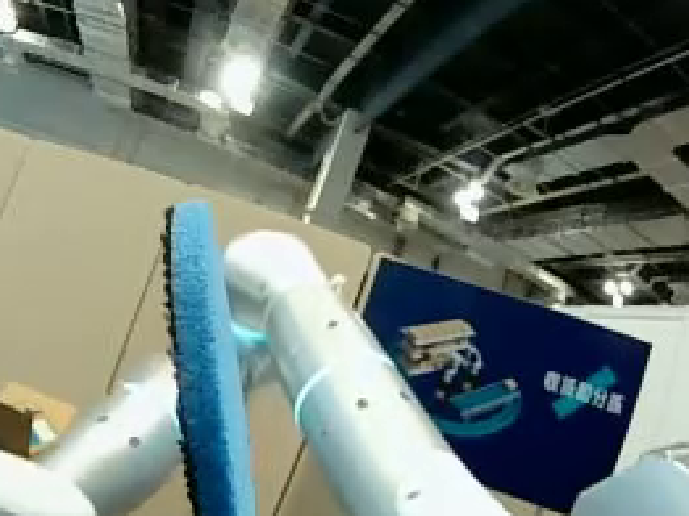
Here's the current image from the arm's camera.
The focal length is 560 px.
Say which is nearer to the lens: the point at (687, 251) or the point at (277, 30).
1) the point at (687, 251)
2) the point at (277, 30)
2)
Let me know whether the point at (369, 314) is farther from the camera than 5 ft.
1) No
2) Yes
2)
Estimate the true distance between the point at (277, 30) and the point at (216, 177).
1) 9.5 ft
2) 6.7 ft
1)
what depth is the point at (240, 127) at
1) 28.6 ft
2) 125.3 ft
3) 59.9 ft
1)
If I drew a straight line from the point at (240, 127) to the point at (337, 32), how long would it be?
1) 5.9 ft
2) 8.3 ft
2)
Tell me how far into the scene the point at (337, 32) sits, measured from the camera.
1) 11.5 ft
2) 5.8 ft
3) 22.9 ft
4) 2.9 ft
3)
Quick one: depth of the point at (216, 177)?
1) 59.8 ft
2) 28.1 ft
2)
